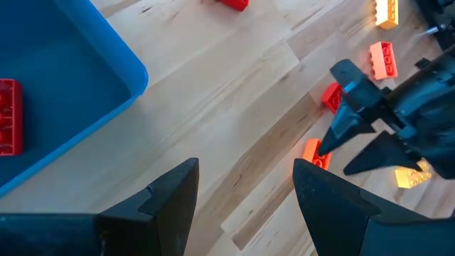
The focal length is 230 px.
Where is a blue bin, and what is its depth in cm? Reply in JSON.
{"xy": [79, 72], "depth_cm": 23.7}
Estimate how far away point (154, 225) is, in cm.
5.5
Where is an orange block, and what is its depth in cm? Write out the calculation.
Location: (382, 57)
Edges: (379, 41), (386, 78)
Span in pixels = √((386 − 379)² + (78 − 41)²) = 38 px
Actual span ≈ 6.6 cm
Depth = focal length × actual span ÷ span in pixels = 230 × 6.6 ÷ 38 = 39.9 cm
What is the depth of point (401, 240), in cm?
5.1
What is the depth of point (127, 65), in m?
0.22
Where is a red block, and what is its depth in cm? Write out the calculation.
Location: (11, 146)
Edges: (11, 80), (11, 155)
Span in pixels = 155 − 80 = 75 px
Actual span ≈ 6.5 cm
Depth = focal length × actual span ÷ span in pixels = 230 × 6.5 ÷ 75 = 19.9 cm
